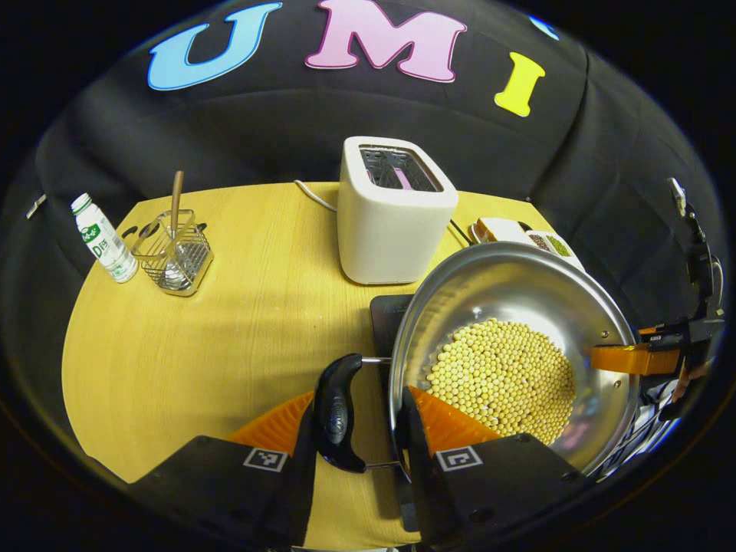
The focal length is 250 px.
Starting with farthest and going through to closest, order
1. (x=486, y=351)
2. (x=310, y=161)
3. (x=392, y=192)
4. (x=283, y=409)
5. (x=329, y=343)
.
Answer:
(x=310, y=161), (x=329, y=343), (x=392, y=192), (x=486, y=351), (x=283, y=409)

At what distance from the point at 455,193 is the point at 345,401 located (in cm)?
26.6

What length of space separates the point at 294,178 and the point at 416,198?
44.5cm

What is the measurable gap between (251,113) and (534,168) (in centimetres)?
86.5

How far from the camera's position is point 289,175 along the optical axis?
1.823ft

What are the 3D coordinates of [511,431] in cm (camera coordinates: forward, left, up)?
(14.1, -12.4, -14.8)

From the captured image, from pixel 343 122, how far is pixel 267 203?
10.78 inches

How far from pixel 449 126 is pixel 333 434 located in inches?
27.34

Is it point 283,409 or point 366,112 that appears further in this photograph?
point 366,112

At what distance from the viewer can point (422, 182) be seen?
0.297 metres

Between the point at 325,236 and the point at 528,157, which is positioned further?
the point at 528,157

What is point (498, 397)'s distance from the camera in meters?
0.165

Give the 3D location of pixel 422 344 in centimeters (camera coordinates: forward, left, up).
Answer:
(17.7, -4.2, -5.9)

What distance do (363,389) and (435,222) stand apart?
23.8 centimetres

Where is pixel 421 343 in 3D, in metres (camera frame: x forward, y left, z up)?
(0.176, -0.041, -0.057)

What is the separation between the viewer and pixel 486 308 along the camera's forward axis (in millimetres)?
216

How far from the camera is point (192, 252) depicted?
0.298 metres

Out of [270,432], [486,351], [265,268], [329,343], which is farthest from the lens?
[265,268]

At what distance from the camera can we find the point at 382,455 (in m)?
0.206

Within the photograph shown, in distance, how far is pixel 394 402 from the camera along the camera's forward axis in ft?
0.359

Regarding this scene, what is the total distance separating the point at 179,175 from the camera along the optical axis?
256 millimetres

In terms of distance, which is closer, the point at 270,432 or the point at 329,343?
the point at 270,432

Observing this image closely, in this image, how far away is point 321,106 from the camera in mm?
416
